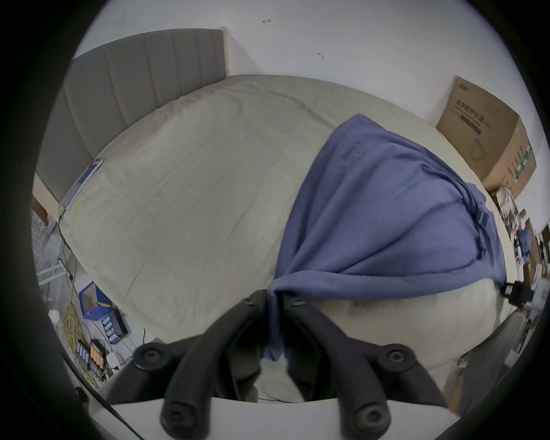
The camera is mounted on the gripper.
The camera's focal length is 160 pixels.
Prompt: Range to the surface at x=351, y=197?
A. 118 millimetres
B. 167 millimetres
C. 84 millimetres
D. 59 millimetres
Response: B

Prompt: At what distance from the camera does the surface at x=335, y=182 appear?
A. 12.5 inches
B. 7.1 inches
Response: B

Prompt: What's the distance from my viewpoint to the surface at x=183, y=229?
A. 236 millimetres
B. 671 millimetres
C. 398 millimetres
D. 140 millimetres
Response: D

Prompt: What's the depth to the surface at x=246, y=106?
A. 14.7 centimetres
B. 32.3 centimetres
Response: B

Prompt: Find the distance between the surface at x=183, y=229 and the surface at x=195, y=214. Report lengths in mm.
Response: 19 millimetres

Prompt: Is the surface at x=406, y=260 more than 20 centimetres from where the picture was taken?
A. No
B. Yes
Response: A

